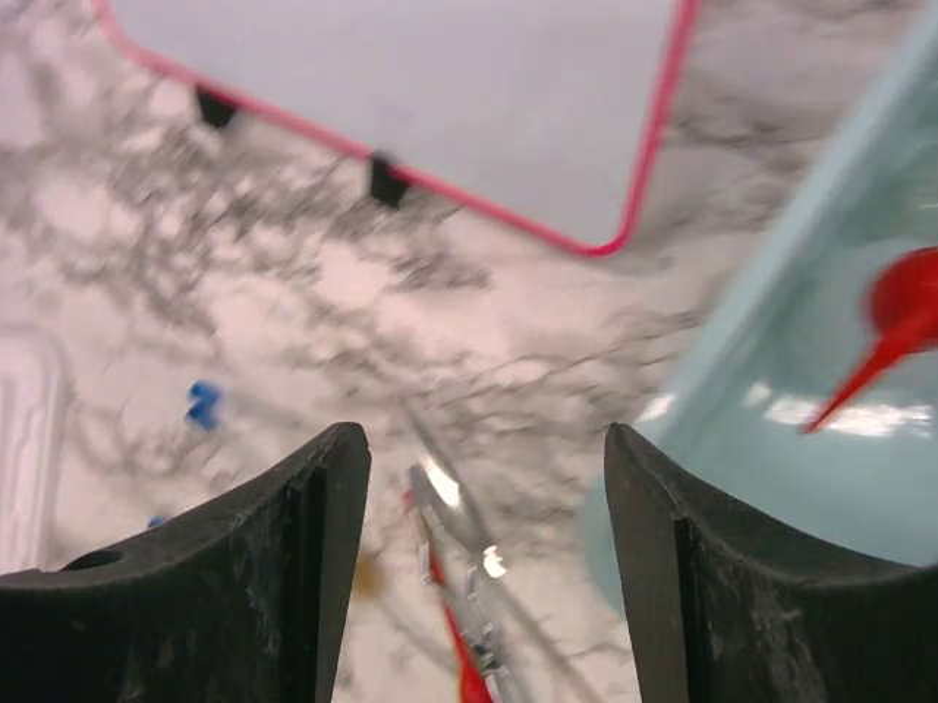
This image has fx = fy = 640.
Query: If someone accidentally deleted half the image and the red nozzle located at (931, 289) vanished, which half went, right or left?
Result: right
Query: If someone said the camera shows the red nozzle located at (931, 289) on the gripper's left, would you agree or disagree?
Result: disagree
